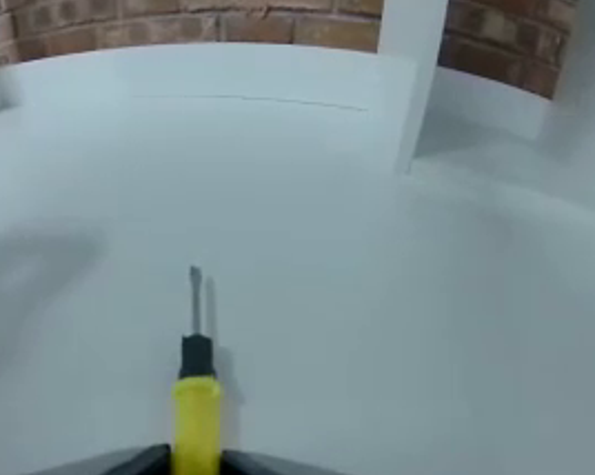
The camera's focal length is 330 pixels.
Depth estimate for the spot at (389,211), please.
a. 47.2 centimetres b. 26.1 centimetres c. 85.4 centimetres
b
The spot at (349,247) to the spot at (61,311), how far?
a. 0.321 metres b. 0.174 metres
b
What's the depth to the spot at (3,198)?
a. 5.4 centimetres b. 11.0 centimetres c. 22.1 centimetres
c
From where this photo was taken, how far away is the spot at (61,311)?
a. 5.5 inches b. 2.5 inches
a
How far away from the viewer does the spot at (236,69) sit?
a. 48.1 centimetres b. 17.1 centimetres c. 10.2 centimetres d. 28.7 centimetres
a
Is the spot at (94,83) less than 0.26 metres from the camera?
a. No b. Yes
a
